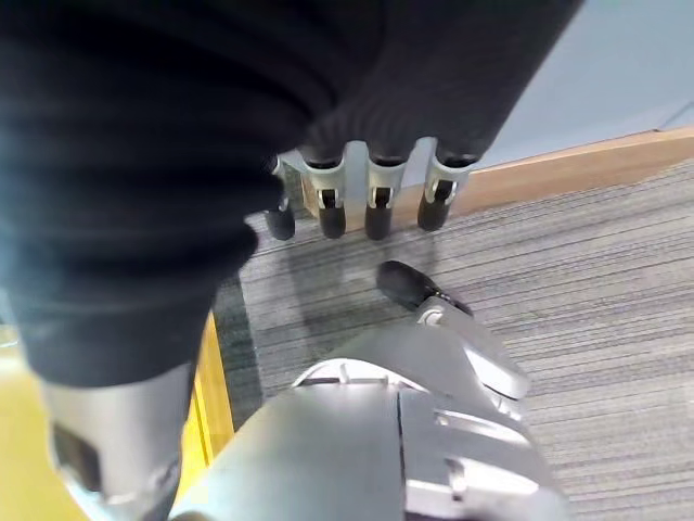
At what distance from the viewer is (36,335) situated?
0.166 feet

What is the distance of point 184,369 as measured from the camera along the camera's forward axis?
0.220 ft

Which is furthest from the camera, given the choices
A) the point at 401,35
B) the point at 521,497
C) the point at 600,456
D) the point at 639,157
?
the point at 600,456

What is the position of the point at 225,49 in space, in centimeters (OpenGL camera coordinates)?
(-1.4, 3.1, -4.7)

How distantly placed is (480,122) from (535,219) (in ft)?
1.766

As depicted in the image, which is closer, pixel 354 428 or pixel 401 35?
pixel 401 35

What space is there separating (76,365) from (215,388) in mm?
462

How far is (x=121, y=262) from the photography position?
0.050 m

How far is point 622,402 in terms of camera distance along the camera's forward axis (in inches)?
20.49

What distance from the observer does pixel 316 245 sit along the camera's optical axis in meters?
0.616

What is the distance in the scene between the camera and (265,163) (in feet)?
0.209

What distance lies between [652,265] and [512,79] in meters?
0.623

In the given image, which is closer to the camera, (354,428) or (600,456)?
(354,428)

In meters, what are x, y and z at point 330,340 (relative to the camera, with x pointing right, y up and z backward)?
(0.003, -0.112, -0.608)

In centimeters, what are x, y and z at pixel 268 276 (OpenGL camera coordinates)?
(-11.3, 0.2, -64.3)

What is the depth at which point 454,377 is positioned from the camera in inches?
7.98

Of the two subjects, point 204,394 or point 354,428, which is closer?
point 354,428

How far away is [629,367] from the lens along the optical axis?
1.704ft

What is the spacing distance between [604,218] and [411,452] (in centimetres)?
60.7

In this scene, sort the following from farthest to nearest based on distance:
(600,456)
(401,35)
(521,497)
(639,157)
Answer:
(600,456) > (639,157) > (521,497) > (401,35)

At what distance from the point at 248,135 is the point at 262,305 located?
0.604 meters

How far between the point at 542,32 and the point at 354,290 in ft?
1.769

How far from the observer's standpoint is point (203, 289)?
62 millimetres
